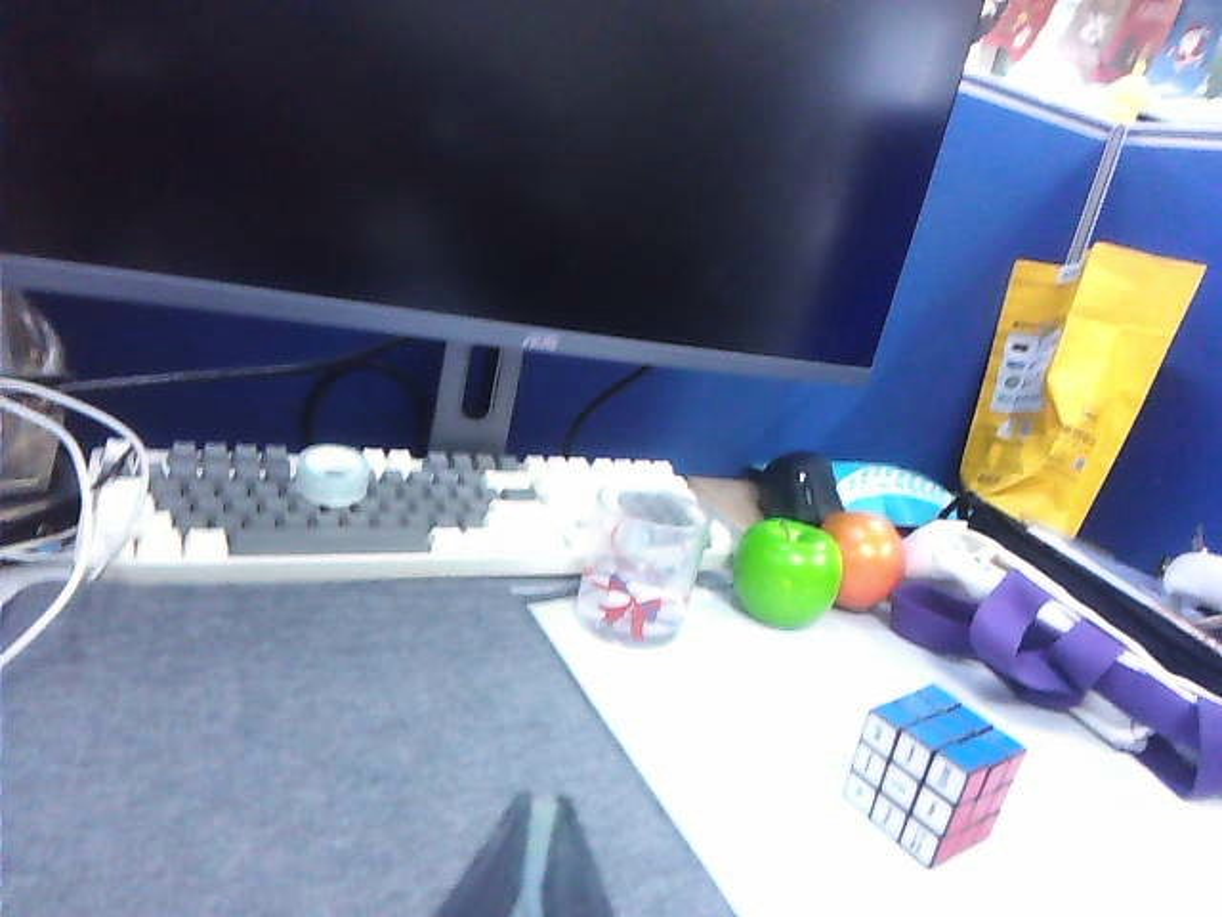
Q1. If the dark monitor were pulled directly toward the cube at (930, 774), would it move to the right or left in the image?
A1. right

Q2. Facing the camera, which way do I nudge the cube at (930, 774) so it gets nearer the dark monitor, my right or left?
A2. right

